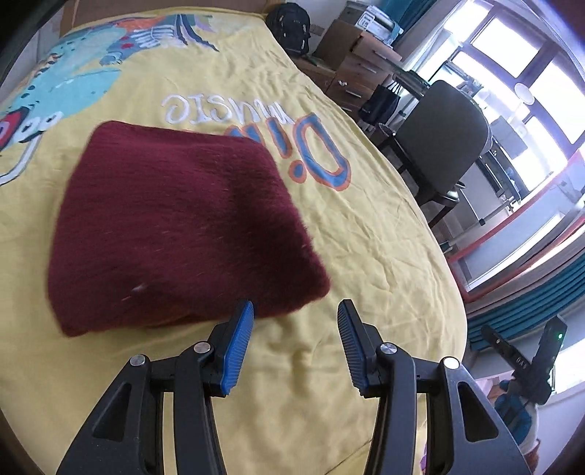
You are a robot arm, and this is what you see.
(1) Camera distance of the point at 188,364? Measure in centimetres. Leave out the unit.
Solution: 6.5
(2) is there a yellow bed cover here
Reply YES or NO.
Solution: YES
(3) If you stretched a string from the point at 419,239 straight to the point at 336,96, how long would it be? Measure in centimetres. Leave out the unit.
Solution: 151.7
